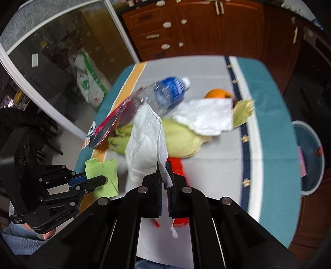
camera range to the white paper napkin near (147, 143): 14.0 centimetres
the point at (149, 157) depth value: 13.5 centimetres
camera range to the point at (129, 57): 110.2 centimetres
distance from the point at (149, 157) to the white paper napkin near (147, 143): 1.7 centimetres
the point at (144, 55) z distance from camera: 112.3 centimetres
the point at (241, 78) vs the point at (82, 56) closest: The point at (241, 78)
